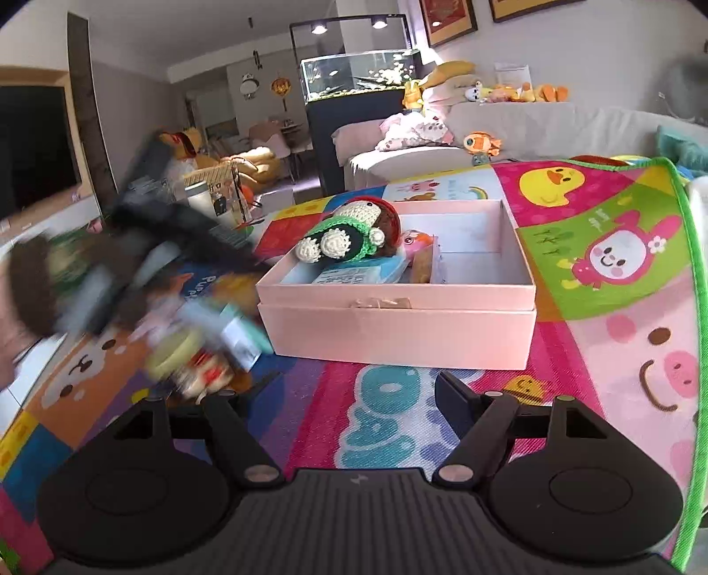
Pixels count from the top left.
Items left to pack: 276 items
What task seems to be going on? Small items seem to be being sorted into a pink box.
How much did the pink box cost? Can't tell from a photo.
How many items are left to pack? There are 276 items left to pack.
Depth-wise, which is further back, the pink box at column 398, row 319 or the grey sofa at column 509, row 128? The grey sofa
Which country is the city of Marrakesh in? Morocco.
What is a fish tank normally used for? Keeping fish in water.
